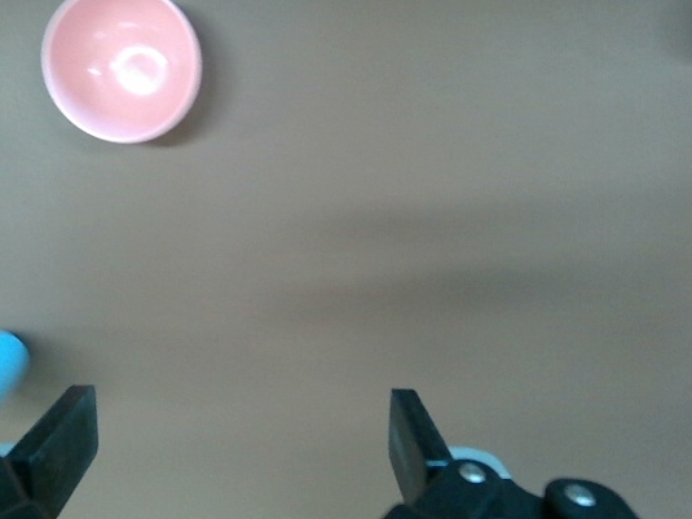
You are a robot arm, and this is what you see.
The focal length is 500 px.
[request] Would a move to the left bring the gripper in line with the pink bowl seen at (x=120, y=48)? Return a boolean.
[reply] true
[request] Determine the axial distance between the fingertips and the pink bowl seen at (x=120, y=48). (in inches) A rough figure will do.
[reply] 13 in
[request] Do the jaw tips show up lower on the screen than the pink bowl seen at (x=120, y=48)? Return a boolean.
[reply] true
